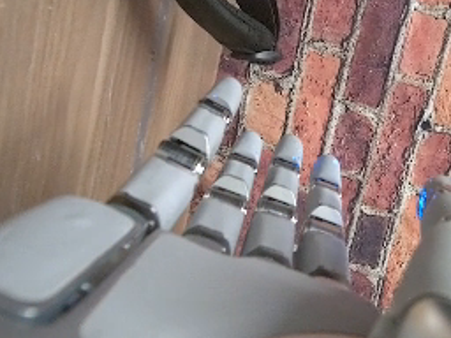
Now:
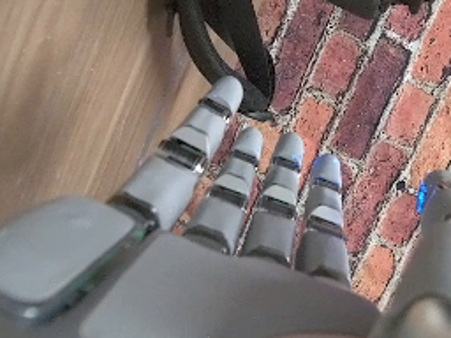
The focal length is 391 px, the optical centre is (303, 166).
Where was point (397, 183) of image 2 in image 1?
[422, 124]
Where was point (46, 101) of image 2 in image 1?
out of view
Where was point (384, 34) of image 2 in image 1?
out of view
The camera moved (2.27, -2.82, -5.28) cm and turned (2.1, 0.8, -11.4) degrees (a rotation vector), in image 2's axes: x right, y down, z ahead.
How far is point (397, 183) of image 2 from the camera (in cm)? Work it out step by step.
In image 1: (422, 124)
Lens distortion: small
With the camera's turn undone = (422, 124) rotated by (-2.1, -0.8, 11.4) degrees = (420, 162)
Disparity in x = 420 − 397 = 23 px
Pixels from centre = 420 − 303 = 117 px
Depth = (focal length × move right − pixels from centre × move ahead) ÷ disparity = (391 × 2.27 − 117 × (-5.28)) ÷ 23 = (887.57 − (-617.76)) ÷ 23 = 1505.33 ÷ 23 = 65.4 cm
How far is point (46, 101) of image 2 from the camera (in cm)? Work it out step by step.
In image 1: out of view, so can't triangulate
Depth ≈ 20.2 cm
